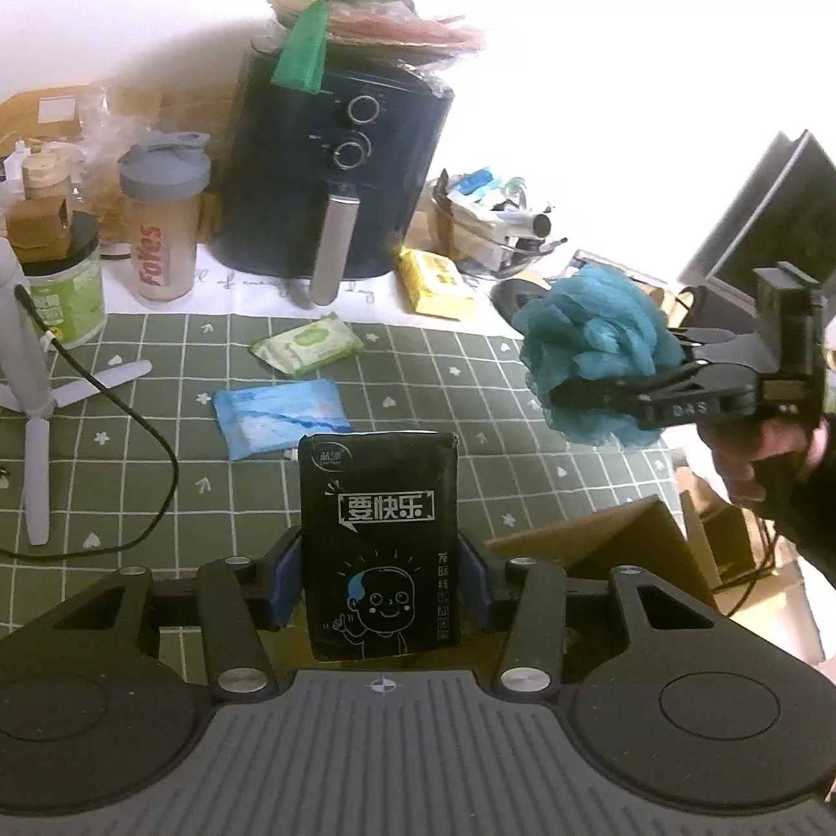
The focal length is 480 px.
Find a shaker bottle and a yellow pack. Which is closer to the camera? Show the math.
Shaker bottle: pixel (162, 219), depth ≈ 39.5 cm
Yellow pack: pixel (435, 283), depth ≈ 60.8 cm
Compare the depths: 39.5 < 60.8
Answer: shaker bottle
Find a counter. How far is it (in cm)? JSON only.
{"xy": [143, 463], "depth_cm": 38.1}
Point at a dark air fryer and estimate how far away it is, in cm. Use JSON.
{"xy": [336, 174], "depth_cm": 46.1}
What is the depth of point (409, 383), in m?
0.536
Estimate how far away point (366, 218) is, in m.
0.526
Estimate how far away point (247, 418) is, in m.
0.425
